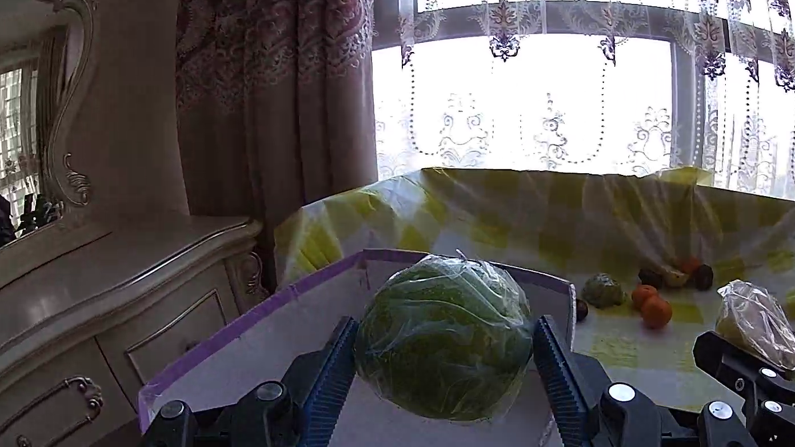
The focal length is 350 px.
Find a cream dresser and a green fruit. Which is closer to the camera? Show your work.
Cream dresser: at (195, 265), depth ~ 44.3 cm
Green fruit: at (442, 340), depth ~ 9.3 cm
Compare the depths: 9.3 < 44.3
Closer: green fruit
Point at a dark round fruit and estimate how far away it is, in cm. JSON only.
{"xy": [703, 278], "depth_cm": 47.7}
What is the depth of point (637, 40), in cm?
57.3
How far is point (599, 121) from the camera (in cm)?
58.3
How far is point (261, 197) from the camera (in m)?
0.590
